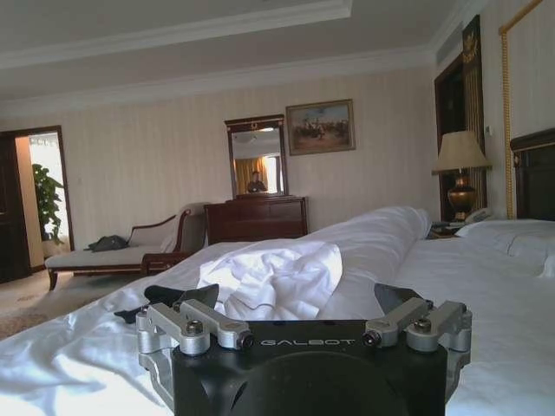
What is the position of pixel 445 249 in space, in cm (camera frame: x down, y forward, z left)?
(20.2, 187.6, -92.2)

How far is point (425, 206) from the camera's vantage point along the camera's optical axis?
399.1 centimetres

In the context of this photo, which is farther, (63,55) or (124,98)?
(124,98)

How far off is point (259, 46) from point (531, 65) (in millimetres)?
2413

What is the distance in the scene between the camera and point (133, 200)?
4.532 meters

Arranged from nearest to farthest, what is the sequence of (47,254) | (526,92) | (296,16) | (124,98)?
(526,92), (296,16), (124,98), (47,254)

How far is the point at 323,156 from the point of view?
13.584 feet

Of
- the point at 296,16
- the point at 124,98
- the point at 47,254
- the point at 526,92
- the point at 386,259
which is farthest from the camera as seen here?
the point at 47,254

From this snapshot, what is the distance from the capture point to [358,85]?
13.186 feet

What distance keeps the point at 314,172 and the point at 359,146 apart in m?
0.616

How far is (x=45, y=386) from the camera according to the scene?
698 millimetres

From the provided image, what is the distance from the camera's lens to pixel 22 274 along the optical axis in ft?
15.788

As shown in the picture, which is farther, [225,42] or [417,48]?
[417,48]

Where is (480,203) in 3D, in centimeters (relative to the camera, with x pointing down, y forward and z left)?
(-7.9, 285.0, -170.3)

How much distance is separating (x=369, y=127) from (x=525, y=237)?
2.704 metres

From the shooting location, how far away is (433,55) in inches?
151.99

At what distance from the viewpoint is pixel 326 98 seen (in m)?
4.082

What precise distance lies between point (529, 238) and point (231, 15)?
292.6 cm

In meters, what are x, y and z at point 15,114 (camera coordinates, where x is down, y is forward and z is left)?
(-1.343, 4.653, 3.606)

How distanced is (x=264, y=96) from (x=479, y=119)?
2.396m

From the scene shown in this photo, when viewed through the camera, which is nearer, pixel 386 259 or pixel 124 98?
pixel 386 259

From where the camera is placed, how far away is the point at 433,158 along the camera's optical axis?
395.2cm

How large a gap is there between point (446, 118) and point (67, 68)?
4.171 meters
